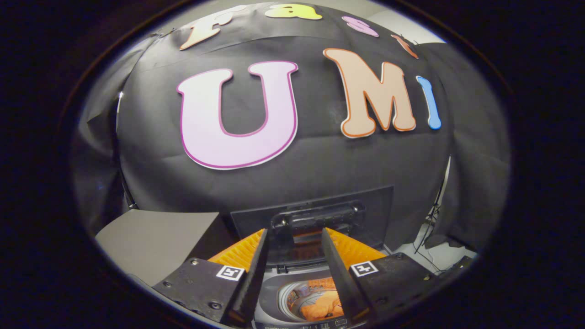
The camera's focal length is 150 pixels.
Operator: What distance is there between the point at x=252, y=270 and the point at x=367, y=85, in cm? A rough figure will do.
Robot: 45
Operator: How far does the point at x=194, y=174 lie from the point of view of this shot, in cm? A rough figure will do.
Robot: 27
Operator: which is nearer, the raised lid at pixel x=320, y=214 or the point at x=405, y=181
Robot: raised lid at pixel x=320, y=214
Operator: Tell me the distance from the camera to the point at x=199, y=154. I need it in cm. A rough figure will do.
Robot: 27
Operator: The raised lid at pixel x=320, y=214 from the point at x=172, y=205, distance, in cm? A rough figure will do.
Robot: 36
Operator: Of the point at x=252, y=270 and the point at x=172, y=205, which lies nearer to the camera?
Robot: point at x=252, y=270
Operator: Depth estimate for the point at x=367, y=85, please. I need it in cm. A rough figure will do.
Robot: 30
